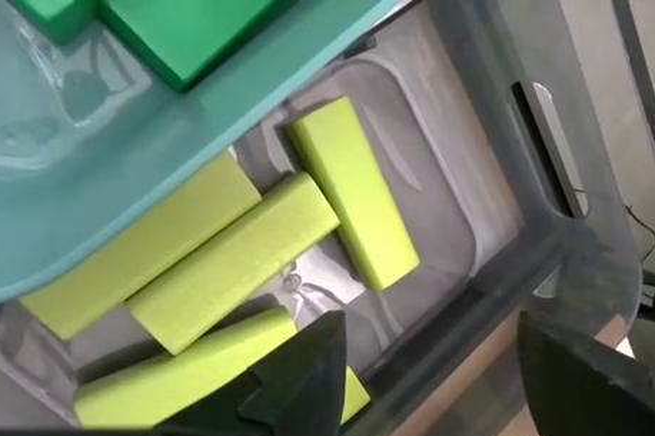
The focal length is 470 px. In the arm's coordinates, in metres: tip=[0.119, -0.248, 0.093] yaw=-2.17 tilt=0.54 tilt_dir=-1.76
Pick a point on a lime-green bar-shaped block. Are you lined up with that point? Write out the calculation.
Lime-green bar-shaped block: pixel (329, 136)
Where the gripper would land: (294, 268)
Offset right in the picture ≈ 0.010 m
Offset up in the picture ≈ 0.053 m
Picture right, in the arm's axes = (cos(yaw), sin(yaw)) = (cos(-2.17), sin(-2.17)) = (-0.564, -0.826)
Picture up, in the arm's axes = (-sin(yaw), cos(yaw)) = (0.826, -0.564)
Move = offset right × picture right + offset up × picture up = 0.010 × (-0.564, -0.826) + 0.053 × (0.826, -0.564) = (0.038, -0.038) m
Target = tip + move = (0.119, -0.248) + (0.038, -0.038) = (0.157, -0.286) m
Distance to move = √(0.038² + (-0.038)²) = 0.054 m
Lined up (within 0.02 m)? 0.054 ≥ 0.02, so no
